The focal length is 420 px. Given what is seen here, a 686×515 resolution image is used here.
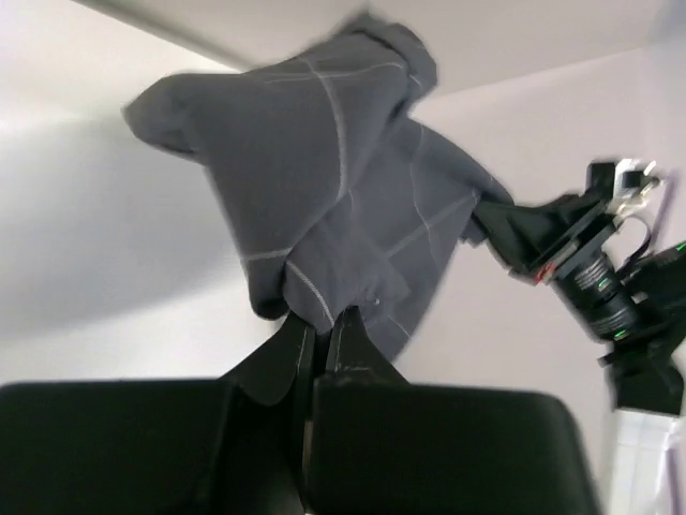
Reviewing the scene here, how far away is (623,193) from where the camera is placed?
398 millimetres

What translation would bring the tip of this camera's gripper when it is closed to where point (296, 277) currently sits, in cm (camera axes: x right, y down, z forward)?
(-0.8, -1.2, -2.0)

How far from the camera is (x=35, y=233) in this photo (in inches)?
13.67

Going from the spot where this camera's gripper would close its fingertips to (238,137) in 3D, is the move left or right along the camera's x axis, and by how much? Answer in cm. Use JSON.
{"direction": "left", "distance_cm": 3.0}

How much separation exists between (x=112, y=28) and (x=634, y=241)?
831 millimetres

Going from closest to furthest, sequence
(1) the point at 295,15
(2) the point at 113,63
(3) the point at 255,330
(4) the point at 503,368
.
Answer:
(2) the point at 113,63
(1) the point at 295,15
(3) the point at 255,330
(4) the point at 503,368

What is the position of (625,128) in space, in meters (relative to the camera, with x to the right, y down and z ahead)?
(0.484, -0.228, 0.714)

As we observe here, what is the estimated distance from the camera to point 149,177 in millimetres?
450

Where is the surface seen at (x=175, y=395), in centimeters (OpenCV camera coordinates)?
(-1.3, 1.1, 3.4)

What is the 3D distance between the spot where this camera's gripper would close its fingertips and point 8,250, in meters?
0.316

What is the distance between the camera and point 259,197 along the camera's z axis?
0.144 metres

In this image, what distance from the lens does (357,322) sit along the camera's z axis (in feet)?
0.389

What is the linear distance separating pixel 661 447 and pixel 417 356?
0.549 meters

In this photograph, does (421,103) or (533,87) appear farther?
(421,103)

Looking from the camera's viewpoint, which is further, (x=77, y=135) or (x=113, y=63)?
(x=113, y=63)

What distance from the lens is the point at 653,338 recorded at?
399 mm

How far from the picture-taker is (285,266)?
0.438 ft

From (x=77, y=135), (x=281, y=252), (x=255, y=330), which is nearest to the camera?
(x=281, y=252)

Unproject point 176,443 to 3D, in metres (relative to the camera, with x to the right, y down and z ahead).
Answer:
(-0.013, 0.015, 0.033)

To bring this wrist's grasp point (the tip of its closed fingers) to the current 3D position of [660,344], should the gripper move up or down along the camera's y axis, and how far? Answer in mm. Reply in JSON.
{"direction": "down", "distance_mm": 62}

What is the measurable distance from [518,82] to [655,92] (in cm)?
21.8

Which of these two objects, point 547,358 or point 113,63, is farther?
point 547,358

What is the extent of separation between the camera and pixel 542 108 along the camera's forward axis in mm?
772

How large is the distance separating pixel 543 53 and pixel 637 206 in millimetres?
413

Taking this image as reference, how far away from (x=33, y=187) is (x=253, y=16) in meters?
0.307

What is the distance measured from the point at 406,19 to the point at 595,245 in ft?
1.200

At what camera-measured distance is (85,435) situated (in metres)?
0.031
